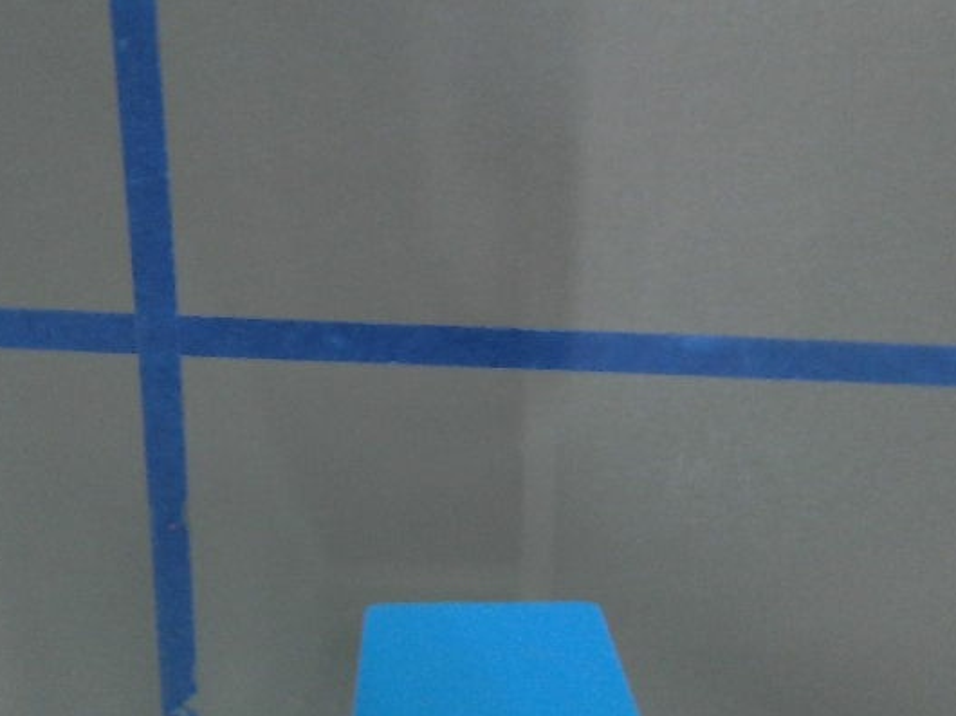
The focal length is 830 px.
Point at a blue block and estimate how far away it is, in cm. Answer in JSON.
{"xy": [469, 689], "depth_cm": 14.4}
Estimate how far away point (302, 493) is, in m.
0.208
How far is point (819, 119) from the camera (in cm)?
18.0
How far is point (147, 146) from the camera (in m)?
0.186
